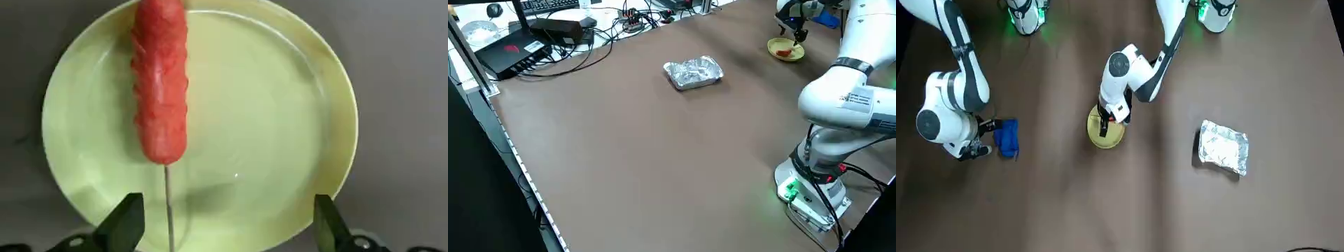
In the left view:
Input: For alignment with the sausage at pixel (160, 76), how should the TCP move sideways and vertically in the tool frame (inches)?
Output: left: 1.2 inches, then up: 2.6 inches
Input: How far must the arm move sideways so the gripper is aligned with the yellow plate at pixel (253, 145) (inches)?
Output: right: 0.5 inches
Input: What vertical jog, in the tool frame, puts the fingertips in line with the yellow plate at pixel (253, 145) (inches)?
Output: up: 0.7 inches
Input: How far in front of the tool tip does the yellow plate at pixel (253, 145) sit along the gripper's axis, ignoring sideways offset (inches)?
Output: approximately 1.7 inches
